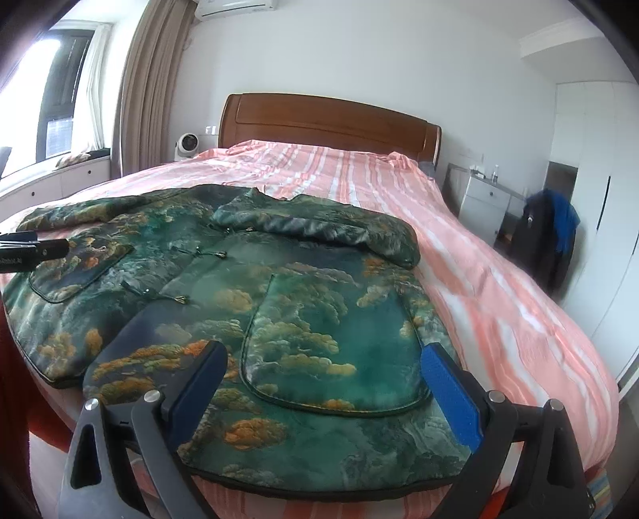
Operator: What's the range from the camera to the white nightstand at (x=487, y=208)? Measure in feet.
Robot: approx. 5.3 feet
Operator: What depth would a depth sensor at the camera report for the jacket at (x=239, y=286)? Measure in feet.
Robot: approx. 0.8 feet
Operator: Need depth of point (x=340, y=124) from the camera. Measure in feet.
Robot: approx. 5.9 feet
